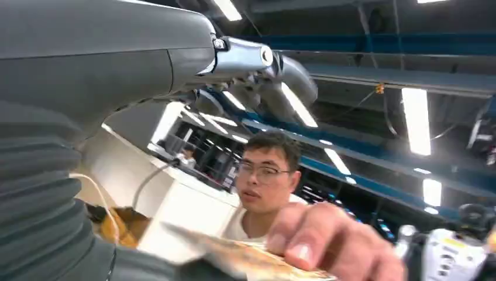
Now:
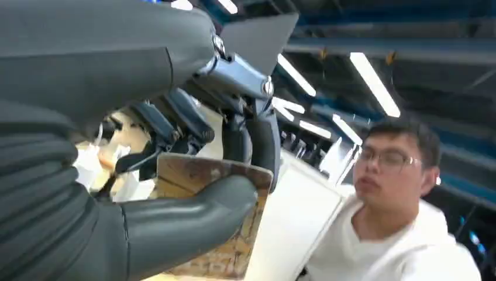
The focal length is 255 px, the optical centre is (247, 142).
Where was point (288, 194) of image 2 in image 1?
[182, 209]
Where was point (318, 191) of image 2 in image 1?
[210, 204]
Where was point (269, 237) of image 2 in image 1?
[167, 249]
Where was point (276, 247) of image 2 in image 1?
[176, 257]
